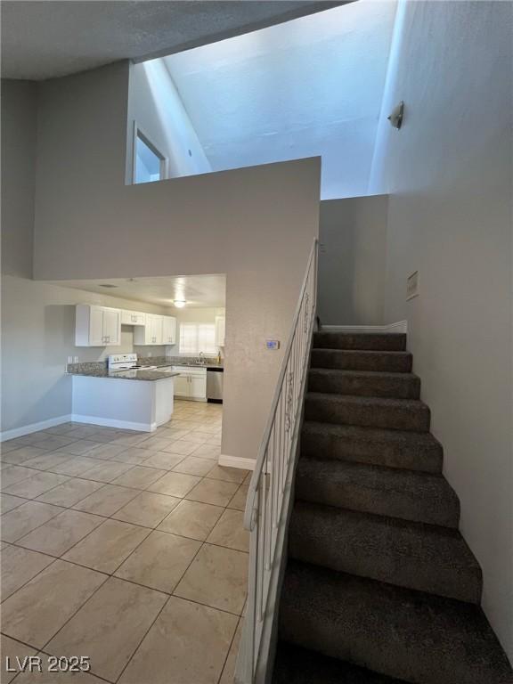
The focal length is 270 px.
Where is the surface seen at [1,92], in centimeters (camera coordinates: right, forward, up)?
(-363, 382, 356)

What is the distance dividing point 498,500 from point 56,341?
5.65 metres

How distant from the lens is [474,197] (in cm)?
152

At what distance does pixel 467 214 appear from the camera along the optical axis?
62.7 inches

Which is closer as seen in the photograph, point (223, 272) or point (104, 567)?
point (104, 567)

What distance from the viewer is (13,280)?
3.92 metres

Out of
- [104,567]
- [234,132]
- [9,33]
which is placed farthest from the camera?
[234,132]

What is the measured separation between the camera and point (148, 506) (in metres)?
2.44

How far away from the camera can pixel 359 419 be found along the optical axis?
82.7 inches

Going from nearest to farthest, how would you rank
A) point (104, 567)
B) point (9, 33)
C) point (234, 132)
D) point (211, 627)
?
point (211, 627) < point (104, 567) < point (9, 33) < point (234, 132)

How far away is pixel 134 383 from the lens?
4.47m

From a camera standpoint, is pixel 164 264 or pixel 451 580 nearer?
pixel 451 580

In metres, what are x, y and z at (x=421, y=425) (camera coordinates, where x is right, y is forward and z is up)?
(1.23, 2.01, -0.62)

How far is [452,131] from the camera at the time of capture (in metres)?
1.80

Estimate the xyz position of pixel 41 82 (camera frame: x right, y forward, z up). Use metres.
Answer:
(-3.36, 4.20, 4.06)

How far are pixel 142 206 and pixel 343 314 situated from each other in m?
3.39

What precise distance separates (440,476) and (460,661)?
0.86 metres

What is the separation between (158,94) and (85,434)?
5.82 metres

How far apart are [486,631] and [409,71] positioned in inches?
183

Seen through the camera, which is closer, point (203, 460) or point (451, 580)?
point (451, 580)

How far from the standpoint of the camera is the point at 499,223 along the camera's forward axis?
4.22 ft

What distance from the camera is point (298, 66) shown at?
4.56m

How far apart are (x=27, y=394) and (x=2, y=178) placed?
3.14 meters
